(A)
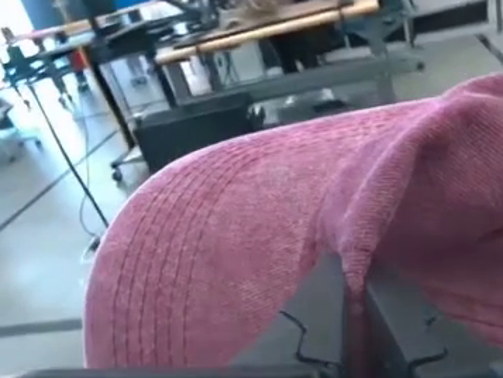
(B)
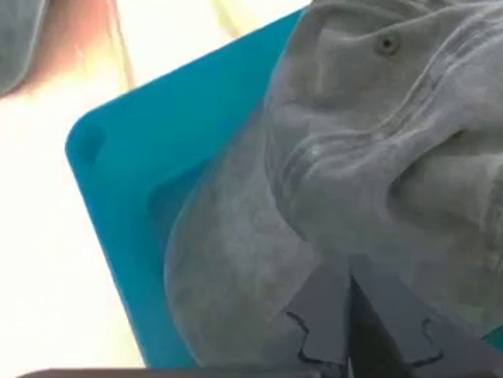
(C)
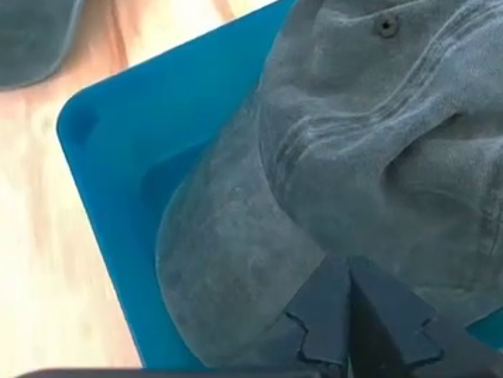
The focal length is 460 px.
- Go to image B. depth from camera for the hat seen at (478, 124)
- The distance from the camera to the hat seen at (478, 124) is 12cm.
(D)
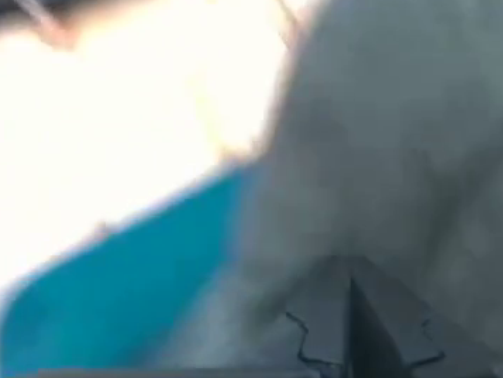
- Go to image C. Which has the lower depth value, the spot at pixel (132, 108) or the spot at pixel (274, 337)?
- Between the spot at pixel (274, 337) and the spot at pixel (132, 108), the nearer to the camera turns out to be the spot at pixel (274, 337).
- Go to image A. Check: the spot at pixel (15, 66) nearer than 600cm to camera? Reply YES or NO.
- YES
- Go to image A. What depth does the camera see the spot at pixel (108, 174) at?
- The z-distance from the camera to the spot at pixel (108, 174) is 377cm.
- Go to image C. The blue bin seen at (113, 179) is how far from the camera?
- In camera coordinates, the blue bin seen at (113, 179) has a depth of 24cm.
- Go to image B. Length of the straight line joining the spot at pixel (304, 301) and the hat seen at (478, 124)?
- The spot at pixel (304, 301) and the hat seen at (478, 124) sit about 8cm from each other.
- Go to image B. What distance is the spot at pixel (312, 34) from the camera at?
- The photo places the spot at pixel (312, 34) at a depth of 17cm.
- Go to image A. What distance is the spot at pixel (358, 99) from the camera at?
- Along the camera's viewing axis, the spot at pixel (358, 99) is 295cm out.
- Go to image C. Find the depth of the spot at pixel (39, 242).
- From where the picture was taken, the spot at pixel (39, 242) is about 27cm away.
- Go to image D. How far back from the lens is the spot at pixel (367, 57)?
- From the lens, the spot at pixel (367, 57) is about 10cm away.
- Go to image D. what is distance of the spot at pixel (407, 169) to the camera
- Measured from the camera, the spot at pixel (407, 169) is 10cm away.
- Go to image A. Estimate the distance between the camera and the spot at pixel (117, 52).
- The z-distance from the camera to the spot at pixel (117, 52) is 268cm.
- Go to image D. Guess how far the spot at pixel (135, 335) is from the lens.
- The spot at pixel (135, 335) has a depth from the camera of 20cm.
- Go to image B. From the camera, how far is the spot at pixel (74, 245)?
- The spot at pixel (74, 245) is at a depth of 28cm.
